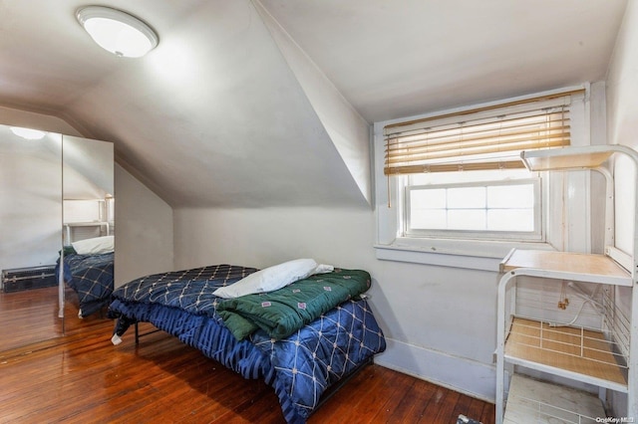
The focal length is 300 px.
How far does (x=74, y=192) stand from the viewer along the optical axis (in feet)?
9.66

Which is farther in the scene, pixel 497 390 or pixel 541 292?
pixel 541 292

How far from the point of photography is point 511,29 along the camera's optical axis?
1293 mm

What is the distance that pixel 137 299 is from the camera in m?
2.21

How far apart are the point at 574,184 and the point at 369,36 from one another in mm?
1280

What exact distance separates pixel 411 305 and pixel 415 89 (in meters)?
1.43

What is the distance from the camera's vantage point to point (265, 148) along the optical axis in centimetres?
221

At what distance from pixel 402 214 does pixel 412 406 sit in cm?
121

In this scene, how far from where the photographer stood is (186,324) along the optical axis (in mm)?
1952

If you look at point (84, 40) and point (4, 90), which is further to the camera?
point (4, 90)

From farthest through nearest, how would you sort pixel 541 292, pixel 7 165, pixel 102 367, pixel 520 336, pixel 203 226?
pixel 203 226
pixel 7 165
pixel 102 367
pixel 541 292
pixel 520 336

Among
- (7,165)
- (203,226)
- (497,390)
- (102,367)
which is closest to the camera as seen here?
(497,390)

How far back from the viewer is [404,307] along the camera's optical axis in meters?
2.16

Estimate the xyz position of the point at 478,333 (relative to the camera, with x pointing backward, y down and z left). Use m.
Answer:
(-1.87, 0.76, -0.99)

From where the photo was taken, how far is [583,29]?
4.09 ft

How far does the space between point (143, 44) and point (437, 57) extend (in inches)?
60.9

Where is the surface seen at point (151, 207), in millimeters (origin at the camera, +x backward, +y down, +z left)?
(-3867, -58, 2156)

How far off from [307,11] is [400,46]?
0.47 m

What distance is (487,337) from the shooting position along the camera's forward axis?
183cm

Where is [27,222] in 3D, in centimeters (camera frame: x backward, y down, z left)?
(-277, 10, 268)

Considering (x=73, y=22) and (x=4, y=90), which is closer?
(x=73, y=22)

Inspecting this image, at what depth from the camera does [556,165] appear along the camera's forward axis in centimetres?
141

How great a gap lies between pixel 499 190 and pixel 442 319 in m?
0.91
